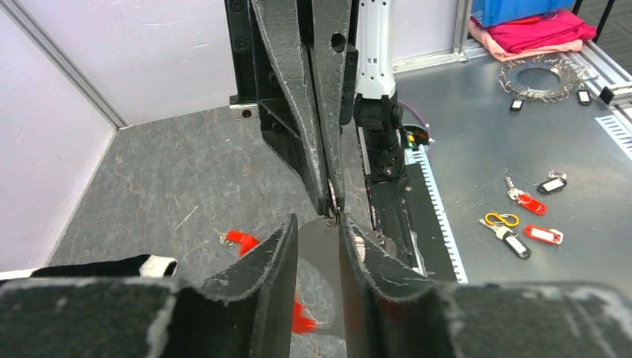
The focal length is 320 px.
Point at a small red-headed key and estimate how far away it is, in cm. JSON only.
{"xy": [547, 235], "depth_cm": 50.5}
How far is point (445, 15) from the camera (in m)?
0.793
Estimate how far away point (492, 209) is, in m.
0.559
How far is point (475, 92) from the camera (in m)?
0.749
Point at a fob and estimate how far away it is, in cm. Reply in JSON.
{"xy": [551, 186], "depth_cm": 55.6}
